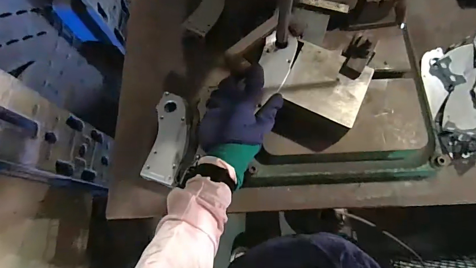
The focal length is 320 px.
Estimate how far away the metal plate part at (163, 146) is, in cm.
61.8
